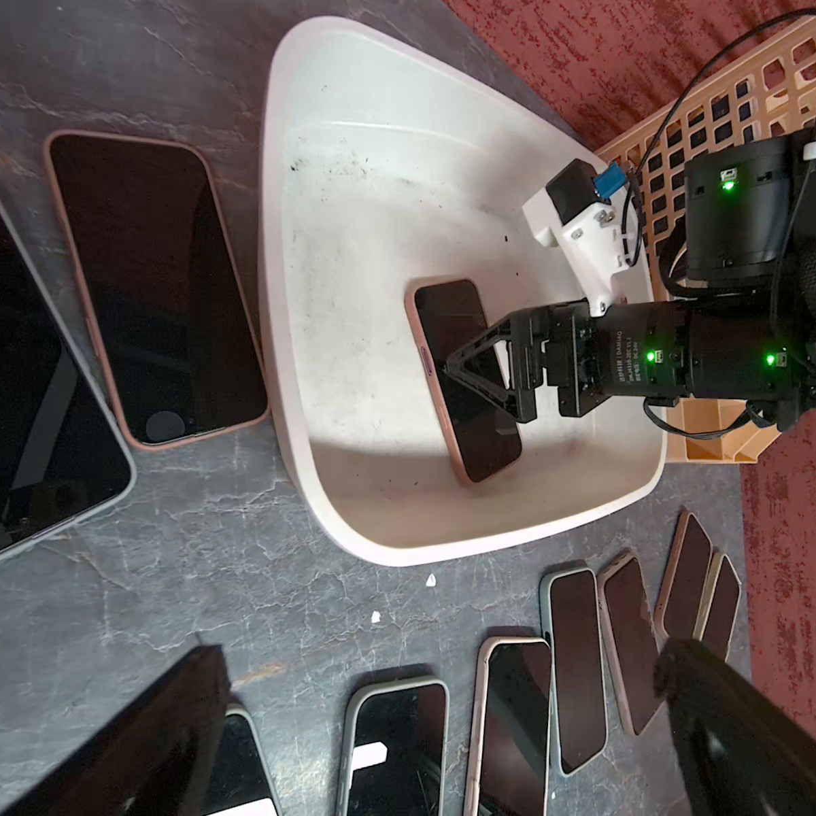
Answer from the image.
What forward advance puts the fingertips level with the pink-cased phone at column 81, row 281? Looks like 15.7 cm.
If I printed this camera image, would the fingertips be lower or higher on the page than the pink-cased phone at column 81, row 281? In the camera image, the fingertips appear lower than the pink-cased phone at column 81, row 281.
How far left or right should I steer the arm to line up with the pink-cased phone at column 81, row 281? It comes to 17.4 cm left.
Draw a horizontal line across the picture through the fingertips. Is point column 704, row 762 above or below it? Point column 704, row 762 appears below the fingertips in the picture.
